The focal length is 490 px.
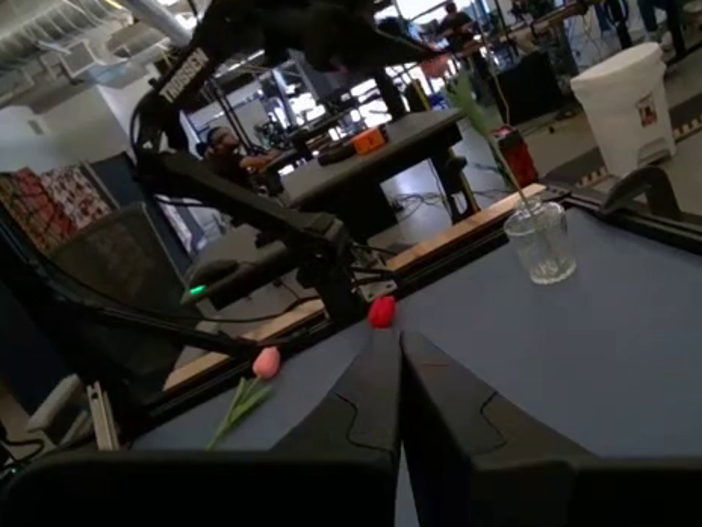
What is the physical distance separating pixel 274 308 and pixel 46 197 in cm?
374.5

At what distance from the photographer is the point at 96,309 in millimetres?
674

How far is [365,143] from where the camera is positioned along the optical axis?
3.832ft

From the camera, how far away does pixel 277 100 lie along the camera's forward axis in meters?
4.38

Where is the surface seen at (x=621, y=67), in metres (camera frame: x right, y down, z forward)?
(1.389, -1.008, 2.507)

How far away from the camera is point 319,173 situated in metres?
1.21

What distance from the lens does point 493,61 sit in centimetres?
462.7

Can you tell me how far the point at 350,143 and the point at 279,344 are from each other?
62.8 cm

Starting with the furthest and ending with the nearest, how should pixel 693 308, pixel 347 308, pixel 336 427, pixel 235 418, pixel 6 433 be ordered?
pixel 6 433, pixel 347 308, pixel 235 418, pixel 693 308, pixel 336 427

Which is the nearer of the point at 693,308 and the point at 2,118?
the point at 693,308

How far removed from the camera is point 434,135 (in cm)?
109.5

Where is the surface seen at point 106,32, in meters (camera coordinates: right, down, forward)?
(-2.399, -2.263, 4.807)

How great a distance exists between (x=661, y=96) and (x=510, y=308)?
270.6cm

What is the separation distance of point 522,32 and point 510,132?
1845 millimetres

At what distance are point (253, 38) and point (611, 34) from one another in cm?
466.9

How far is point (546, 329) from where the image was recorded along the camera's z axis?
0.51 metres

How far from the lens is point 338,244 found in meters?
0.70

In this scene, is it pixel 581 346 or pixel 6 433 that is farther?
pixel 6 433

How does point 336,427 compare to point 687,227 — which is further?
point 687,227

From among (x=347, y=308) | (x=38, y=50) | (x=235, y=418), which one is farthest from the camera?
(x=38, y=50)

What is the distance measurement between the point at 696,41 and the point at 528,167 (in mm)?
2306

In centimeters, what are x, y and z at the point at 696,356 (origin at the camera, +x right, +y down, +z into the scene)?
(27.7, 7.5, 38.9)

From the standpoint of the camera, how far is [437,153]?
43.87 inches
